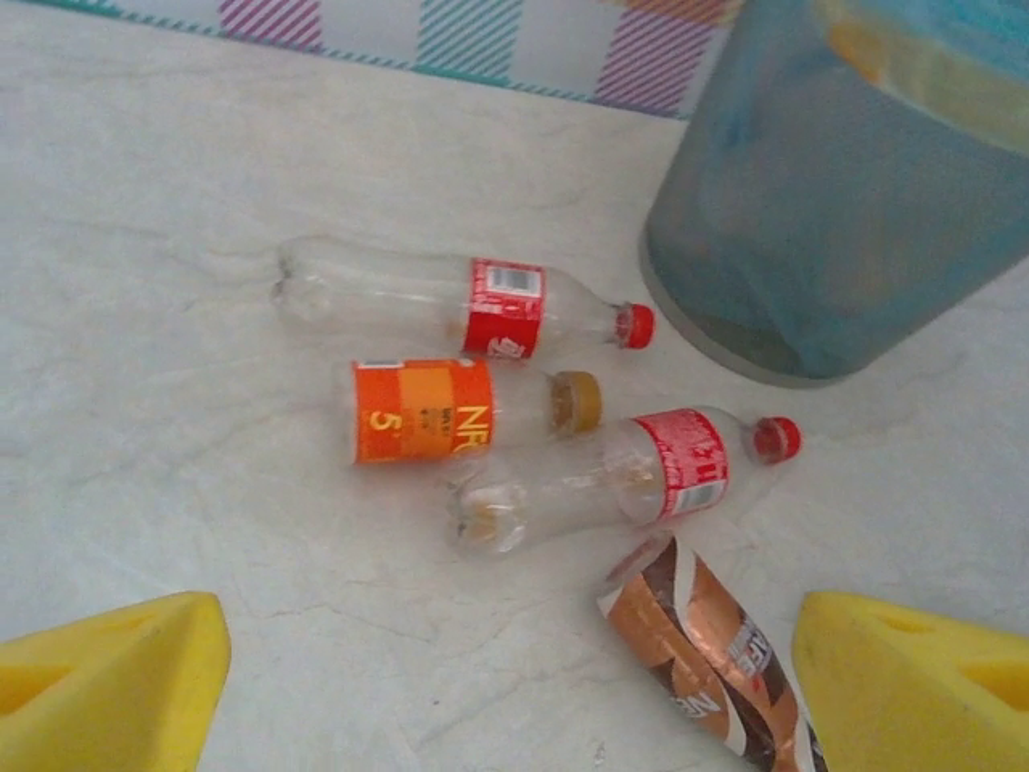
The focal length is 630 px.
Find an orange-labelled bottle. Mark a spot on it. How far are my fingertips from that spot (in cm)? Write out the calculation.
Where the fingertips would meet: pixel (510, 627), depth ≈ 9.3 cm
Orange-labelled bottle: pixel (422, 412), depth ≈ 33.8 cm
Forward = object depth − fingertip depth = 33.8 − 9.3 = 24.5 cm
Right of the fingertips ≈ -4.5 cm
Down from the fingertips ≈ -2.2 cm
Straight-line distance = √(forward² + right² + down²) = √(24.5² + (-4.5)² + (-2.2)²) = 25.0 cm
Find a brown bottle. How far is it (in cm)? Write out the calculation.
Location: (695, 632)
Edge pixels: (678, 704), (762, 632)
Size in the image = √((762 − 678)² + (704 − 632)²) = 111 px
Physical size ≈ 5.6 cm
Depth = focal length × physical size / size in the image = 630 × 5.6 / 111 = 31.8 cm
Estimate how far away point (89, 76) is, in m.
0.490
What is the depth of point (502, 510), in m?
0.325
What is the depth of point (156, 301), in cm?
40.3
